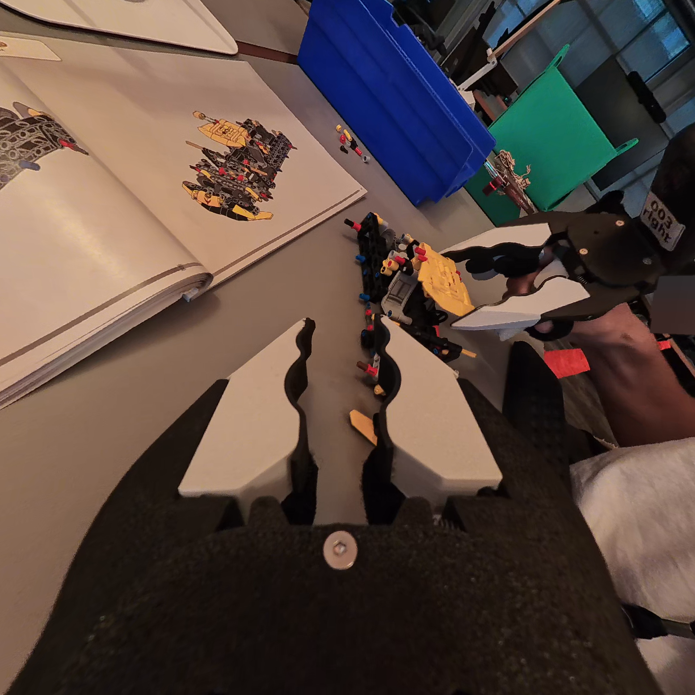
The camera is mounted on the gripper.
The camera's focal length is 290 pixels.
Tell which is farther away: the spot at <19, 65> or the spot at <645, 133>.
Answer:
spot at <645, 133>
How far away from the viewer does the spot at <560, 108> sit? Give it in centimetres. Leave out the unit.
Answer:
100.2
What's the 3D distance the spot at <645, 133> to the spot at <683, 106>? Give it in centimetres. Leave out the unit.
Answer:
86.6
Would the spot at <422, 16> be more than 990 cm from the camera in this shot? (Y/N)
Answer:
N
Which is nearer in depth, the spot at <67, 57> or the spot at <372, 668>?
Answer:
spot at <372, 668>
Need depth of the spot at <683, 106> from the camera. Give it in centimetres. Leave out the unit.
Answer:
449.2
If you stretched a string from the spot at <560, 108> straight to the spot at <19, 65>, how long would it be? Give it in centimetres. Leave out the unit.
Answer:
140.4
